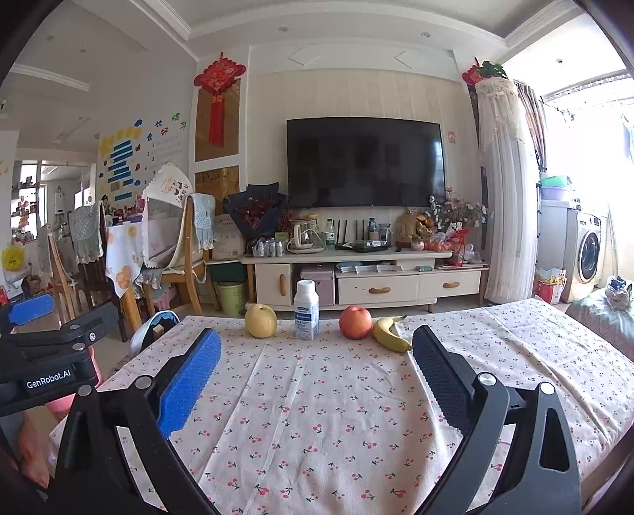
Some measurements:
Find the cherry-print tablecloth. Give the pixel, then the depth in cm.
x=336, y=404, 33.6 centimetres
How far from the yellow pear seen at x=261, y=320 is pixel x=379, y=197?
144.6 centimetres
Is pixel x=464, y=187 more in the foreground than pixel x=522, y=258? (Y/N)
N
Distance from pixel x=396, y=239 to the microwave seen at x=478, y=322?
This photo doesn't show any microwave.
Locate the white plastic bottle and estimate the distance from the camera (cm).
x=307, y=309, 53.0 centimetres
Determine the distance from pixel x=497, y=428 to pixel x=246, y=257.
163.4 centimetres
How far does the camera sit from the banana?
48.3 centimetres
